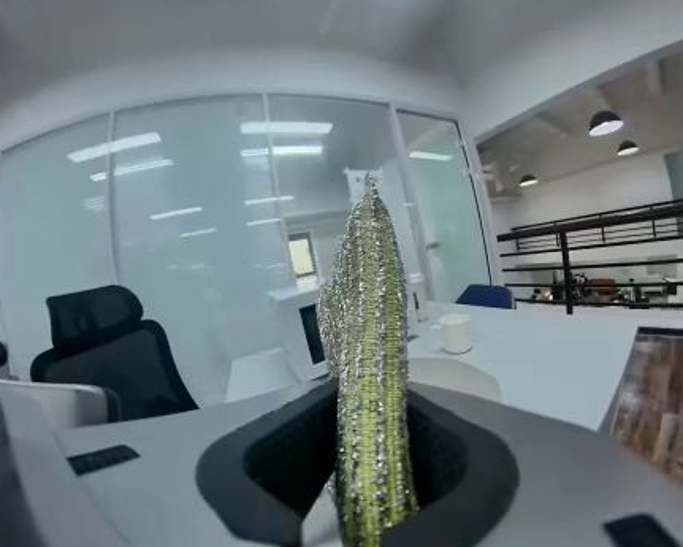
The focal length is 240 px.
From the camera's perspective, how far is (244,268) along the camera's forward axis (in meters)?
1.449

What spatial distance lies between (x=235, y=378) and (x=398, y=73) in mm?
2743

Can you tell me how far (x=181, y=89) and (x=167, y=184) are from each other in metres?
0.723

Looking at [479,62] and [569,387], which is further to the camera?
[479,62]

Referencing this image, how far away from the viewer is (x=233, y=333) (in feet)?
4.632

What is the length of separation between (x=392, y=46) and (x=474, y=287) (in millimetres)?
2573

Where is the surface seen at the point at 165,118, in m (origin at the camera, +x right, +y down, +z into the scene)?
(-1.203, -1.012, 1.249)

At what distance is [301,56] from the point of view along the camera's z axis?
5.114 ft

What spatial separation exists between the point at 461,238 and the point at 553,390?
2101 mm

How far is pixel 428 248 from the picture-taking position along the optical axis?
6.693 ft

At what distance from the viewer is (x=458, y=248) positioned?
2171 millimetres

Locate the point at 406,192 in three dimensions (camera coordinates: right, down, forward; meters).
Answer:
(0.547, -0.686, 1.919)

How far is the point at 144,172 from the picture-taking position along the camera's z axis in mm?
1223

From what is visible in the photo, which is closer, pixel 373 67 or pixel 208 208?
pixel 208 208

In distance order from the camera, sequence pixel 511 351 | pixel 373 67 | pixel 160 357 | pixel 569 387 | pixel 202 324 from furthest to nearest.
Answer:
1. pixel 373 67
2. pixel 202 324
3. pixel 160 357
4. pixel 511 351
5. pixel 569 387

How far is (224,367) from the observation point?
4.537 feet

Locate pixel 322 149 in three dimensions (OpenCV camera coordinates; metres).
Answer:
(-0.152, -0.912, 1.651)

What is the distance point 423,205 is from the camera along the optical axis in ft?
6.670

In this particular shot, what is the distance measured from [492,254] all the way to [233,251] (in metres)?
2.418

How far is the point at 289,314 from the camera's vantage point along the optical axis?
0.615 m

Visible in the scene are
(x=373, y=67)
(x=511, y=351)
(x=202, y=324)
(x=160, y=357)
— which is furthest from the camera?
(x=373, y=67)

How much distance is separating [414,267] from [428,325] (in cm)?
114.9

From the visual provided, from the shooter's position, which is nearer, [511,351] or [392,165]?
[511,351]
